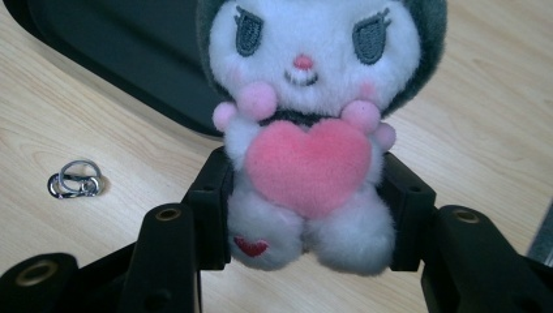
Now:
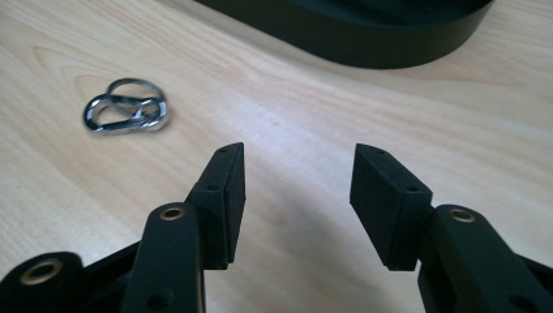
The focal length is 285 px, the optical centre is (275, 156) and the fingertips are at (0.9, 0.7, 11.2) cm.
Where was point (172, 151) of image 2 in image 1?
[111, 207]
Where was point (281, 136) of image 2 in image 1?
[172, 194]
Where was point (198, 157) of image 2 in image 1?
[128, 210]
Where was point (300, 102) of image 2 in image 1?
[183, 169]
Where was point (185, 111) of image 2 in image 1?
[113, 179]
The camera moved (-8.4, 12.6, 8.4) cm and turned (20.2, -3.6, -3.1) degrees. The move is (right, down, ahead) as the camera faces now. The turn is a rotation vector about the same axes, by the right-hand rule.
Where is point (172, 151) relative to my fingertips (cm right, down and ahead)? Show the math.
Same point in image 1: (111, 207)
Lens distortion: small
Without the rotation = (111, 207) rotated by (-20.2, 3.6, 3.1) degrees = (109, 308)
Disparity in y = 308 - 151 = 157 px
Pixels from centre = 308 - 156 = 152 px
Depth = (focal length * move down - pixels from centre * move ahead) / disparity = (285 * 12.6 - 152 * 8.4) / 157 = (3591 - 1276.8) / 157 = 2314.2 / 157 = 14.7 cm
Right of the camera = (x - centre x) * depth / focal length = (172 - 275) * 14.7 / 285 = -5.3 cm
Down from the camera = (y - centre y) * depth / focal length = (151 - 156) * 14.7 / 285 = -0.3 cm
Offset = (right, down, depth) - fingertips = (-5.3, -0.3, 14.7) - (0.9, 0.7, 11.2) = (-6.2, -1.0, 3.5) cm
Between the fingers? no
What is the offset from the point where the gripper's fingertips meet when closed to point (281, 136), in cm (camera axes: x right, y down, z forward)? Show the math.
Same point in image 1: (172, 194)
Lens distortion: small
Without the rotation = (172, 194) rotated by (-20.2, 3.6, 3.1) degrees = (177, 298)
Disparity in y = 298 - 136 = 162 px
Pixels from centre = 298 - 156 = 142 px
Depth = (focal length * move down - pixels from centre * move ahead) / disparity = (285 * 12.6 - 142 * 8.4) / 162 = (3591 - 1192.8) / 162 = 2398.2 / 162 = 14.8 cm
Right of the camera = (x - centre x) * depth / focal length = (281 - 275) * 14.8 / 285 = 0.3 cm
Down from the camera = (y - centre y) * depth / focal length = (136 - 156) * 14.8 / 285 = -1.0 cm
Offset = (right, down, depth) - fingertips = (0.3, -1.0, 14.8) - (0.9, 0.7, 11.2) = (-0.6, -1.7, 3.6) cm
Between the fingers? no
